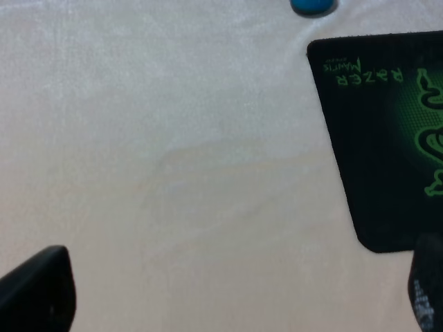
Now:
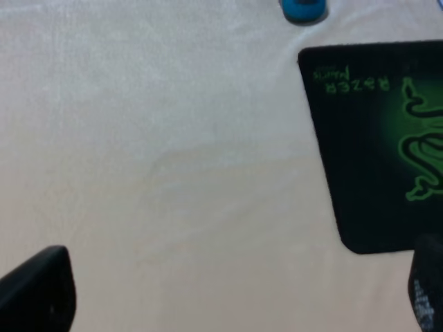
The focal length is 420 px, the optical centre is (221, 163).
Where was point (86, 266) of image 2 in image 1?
[90, 269]
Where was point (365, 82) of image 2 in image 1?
[377, 74]
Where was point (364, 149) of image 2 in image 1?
[379, 144]
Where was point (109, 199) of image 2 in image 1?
[113, 199]
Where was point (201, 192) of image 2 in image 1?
[209, 190]
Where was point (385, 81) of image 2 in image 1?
[399, 73]
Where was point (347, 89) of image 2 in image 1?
[359, 81]
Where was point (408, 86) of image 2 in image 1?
[422, 77]
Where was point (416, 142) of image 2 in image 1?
[433, 135]
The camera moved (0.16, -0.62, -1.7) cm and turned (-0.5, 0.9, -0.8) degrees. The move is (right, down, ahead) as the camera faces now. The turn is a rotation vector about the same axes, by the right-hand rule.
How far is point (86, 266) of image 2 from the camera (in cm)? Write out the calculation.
In image 1: (90, 269)
Lens distortion: small
Corrected for the turn = (90, 269) rotated by (0.5, -0.9, 0.8) degrees = (82, 264)
Parallax in x = 82 - 86 = -4 px, too small to triangulate
Estimated depth: about 36.7 cm
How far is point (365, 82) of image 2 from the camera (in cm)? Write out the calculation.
In image 1: (377, 74)
Lens distortion: small
Corrected for the turn = (377, 74) rotated by (0.5, -0.9, 0.8) degrees = (371, 73)
Parallax in y = 73 - 82 = -9 px, too small to triangulate
Estimated depth: about 47.8 cm
